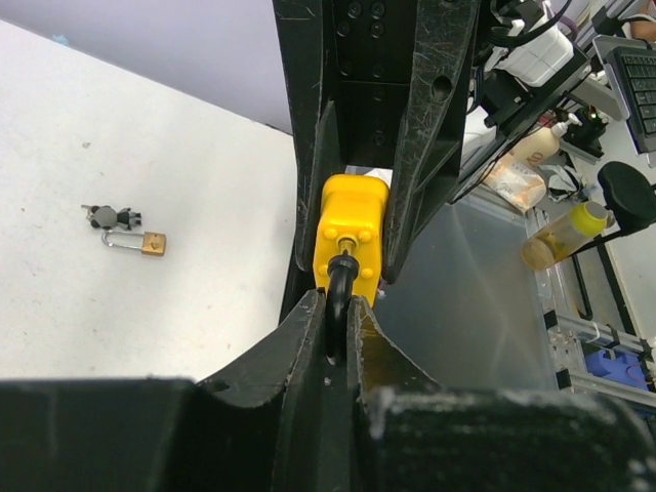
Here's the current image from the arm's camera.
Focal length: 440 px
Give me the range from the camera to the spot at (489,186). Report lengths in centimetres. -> 98.0 cm
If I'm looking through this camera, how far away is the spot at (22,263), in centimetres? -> 52.3 cm
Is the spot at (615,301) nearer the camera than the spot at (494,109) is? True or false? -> false
